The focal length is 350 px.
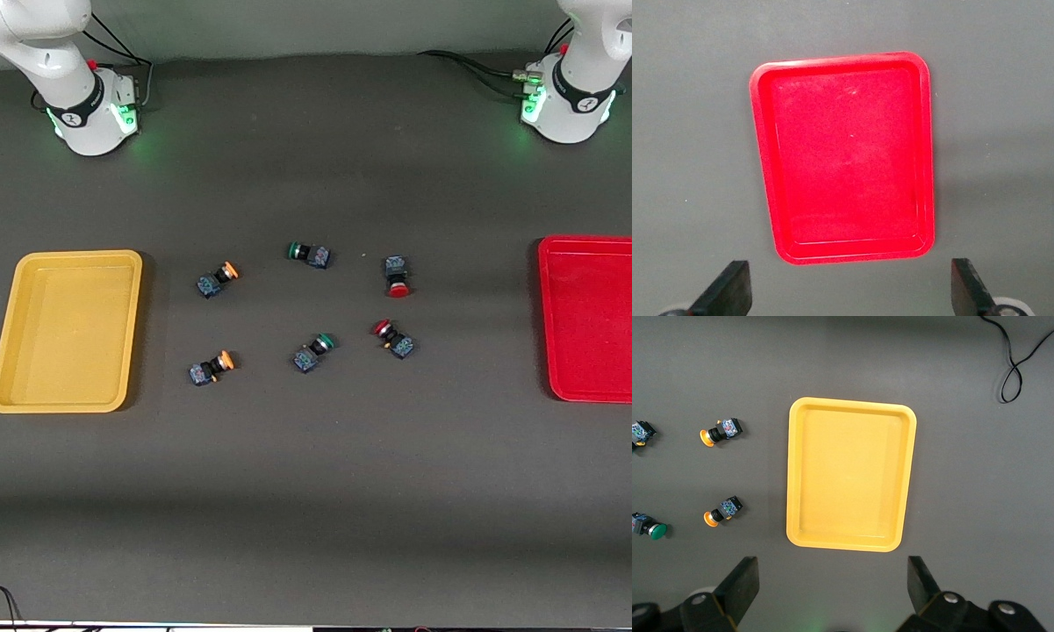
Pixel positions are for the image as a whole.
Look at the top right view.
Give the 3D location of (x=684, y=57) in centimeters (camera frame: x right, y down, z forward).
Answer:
(-23.9, -15.2, 54.0)

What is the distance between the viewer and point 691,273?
2.115 feet

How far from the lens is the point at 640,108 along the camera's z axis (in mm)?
567

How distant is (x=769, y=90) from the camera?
0.536m

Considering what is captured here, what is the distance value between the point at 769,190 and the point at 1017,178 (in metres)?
0.405

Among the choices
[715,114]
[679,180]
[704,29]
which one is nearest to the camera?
[704,29]

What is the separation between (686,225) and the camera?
2.030 feet

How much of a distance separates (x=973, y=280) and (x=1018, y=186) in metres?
0.491

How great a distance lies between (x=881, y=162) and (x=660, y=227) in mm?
397

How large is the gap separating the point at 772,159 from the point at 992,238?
39.6 centimetres

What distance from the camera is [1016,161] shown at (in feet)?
1.769

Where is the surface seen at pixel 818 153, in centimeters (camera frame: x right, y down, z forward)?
(-3.8, -0.8, 56.2)

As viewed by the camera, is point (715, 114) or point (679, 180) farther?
point (679, 180)

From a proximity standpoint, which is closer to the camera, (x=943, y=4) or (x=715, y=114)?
(x=943, y=4)

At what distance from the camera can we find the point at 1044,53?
49.1cm

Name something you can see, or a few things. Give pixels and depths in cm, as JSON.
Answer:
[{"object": "red tray", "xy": [844, 157], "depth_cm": 56.0}]

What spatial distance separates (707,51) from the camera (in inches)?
21.05

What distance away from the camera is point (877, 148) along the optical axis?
551mm
